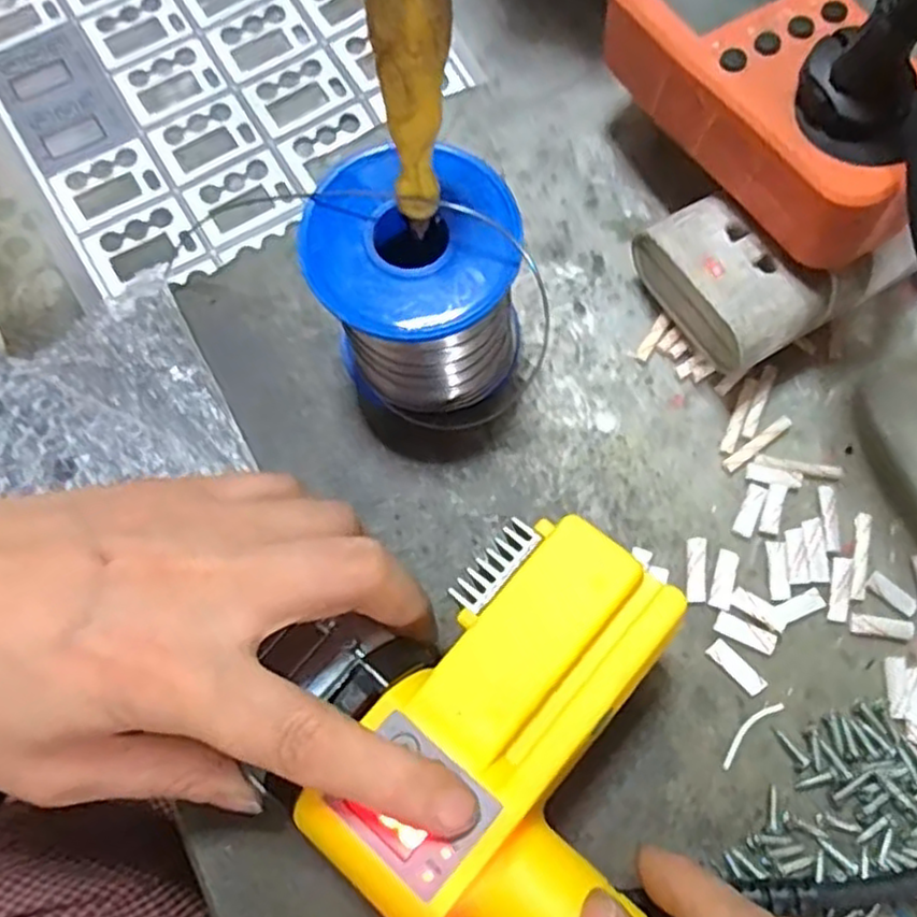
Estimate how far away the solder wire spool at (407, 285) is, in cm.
25.0
